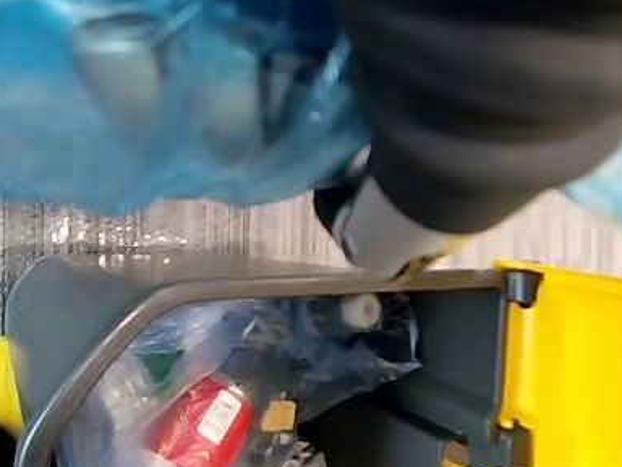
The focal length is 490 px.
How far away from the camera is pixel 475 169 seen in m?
0.066

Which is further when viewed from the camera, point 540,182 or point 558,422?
point 558,422

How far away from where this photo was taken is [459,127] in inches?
2.41

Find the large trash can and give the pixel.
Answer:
[62, 294]

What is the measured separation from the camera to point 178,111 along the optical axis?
0.081 metres

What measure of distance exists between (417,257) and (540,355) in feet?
0.936

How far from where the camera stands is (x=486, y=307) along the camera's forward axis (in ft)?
1.119

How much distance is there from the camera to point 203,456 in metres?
0.336

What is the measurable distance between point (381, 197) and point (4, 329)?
1.890ft

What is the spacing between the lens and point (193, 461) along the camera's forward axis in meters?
0.333

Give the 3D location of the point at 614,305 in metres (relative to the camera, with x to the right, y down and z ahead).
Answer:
(0.193, 0.045, 0.320)

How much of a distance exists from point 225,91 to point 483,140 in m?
0.042

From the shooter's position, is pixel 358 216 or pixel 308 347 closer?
pixel 358 216

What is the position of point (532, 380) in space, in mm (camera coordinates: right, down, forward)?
(148, 98, 338)

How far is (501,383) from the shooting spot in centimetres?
33.5

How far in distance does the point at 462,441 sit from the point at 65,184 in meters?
0.329

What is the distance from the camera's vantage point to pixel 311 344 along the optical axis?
1.277 ft

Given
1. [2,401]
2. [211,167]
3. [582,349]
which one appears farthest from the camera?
[2,401]
